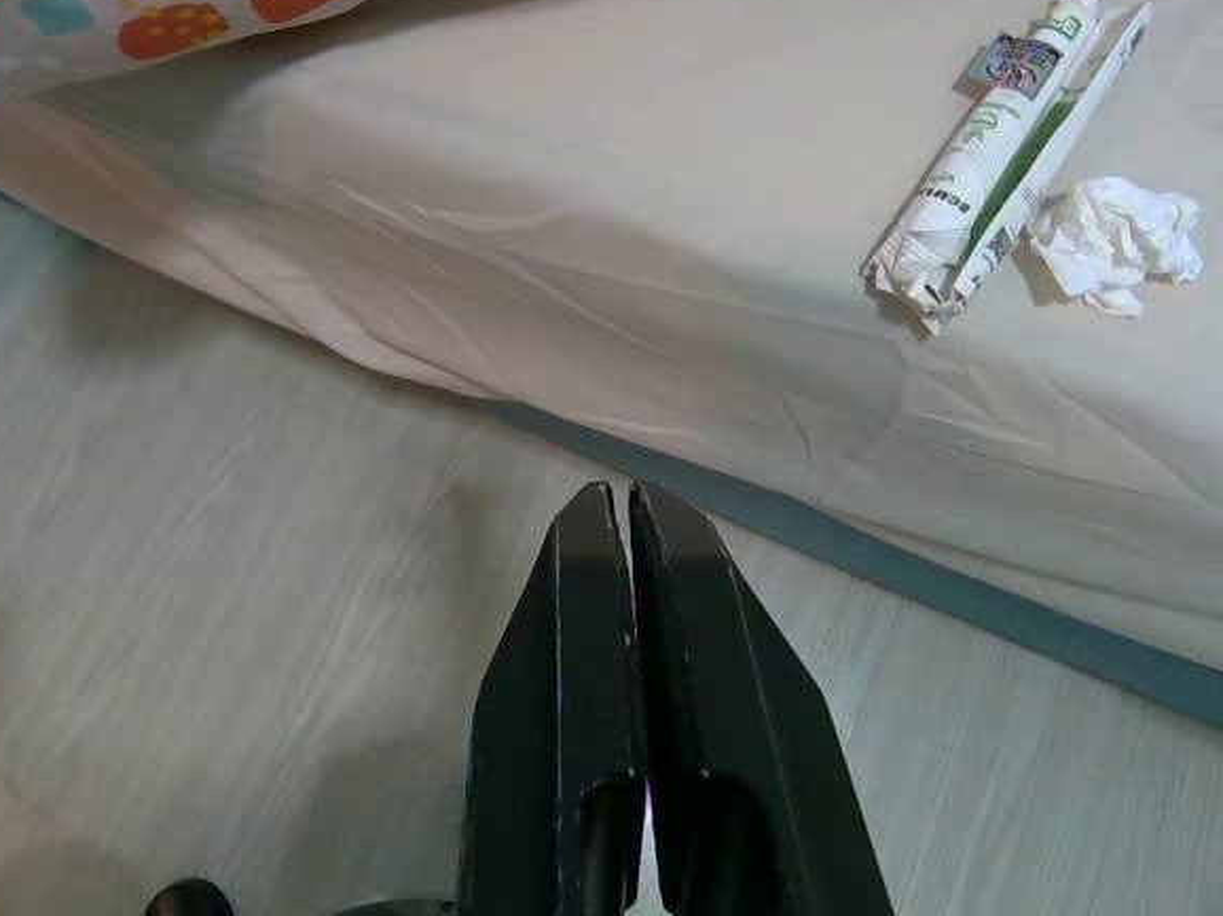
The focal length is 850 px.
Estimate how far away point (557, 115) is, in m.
0.31
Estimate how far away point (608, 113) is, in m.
0.31
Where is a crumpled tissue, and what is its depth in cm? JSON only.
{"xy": [1120, 240], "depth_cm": 26.3}
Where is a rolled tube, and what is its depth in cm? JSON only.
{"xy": [991, 168], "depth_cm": 27.7}
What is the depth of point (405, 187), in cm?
34.5
